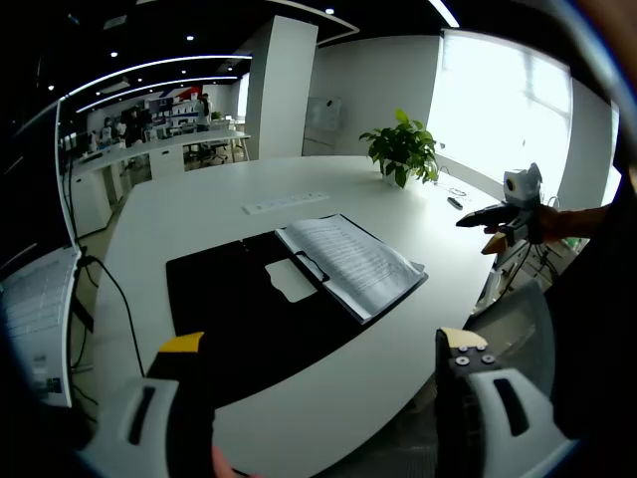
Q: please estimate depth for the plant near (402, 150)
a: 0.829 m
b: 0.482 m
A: a
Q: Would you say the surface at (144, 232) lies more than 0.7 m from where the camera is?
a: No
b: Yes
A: a
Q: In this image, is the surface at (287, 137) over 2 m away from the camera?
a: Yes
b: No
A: a
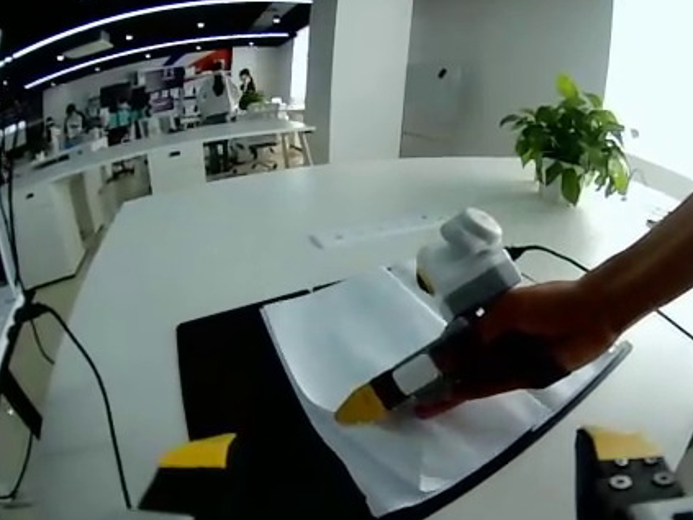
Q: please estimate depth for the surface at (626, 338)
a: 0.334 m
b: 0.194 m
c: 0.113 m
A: a
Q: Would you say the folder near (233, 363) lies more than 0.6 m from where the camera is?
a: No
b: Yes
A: a
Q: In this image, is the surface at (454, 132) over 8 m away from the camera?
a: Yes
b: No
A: b
